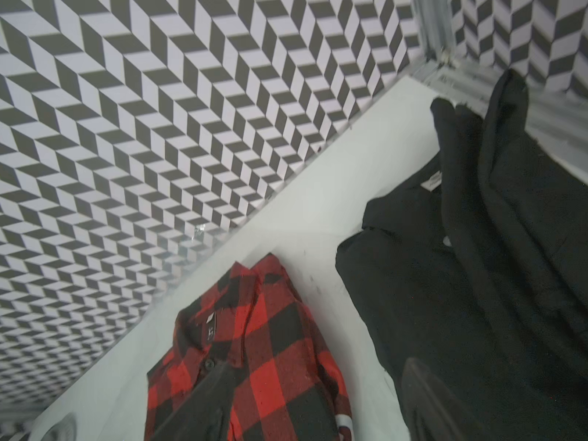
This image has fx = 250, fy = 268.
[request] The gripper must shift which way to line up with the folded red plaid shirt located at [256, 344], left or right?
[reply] left
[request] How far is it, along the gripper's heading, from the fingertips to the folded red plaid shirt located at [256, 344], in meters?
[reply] 0.120m
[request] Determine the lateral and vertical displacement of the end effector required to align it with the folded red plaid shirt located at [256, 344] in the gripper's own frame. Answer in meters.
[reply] left by 0.037m, down by 0.139m
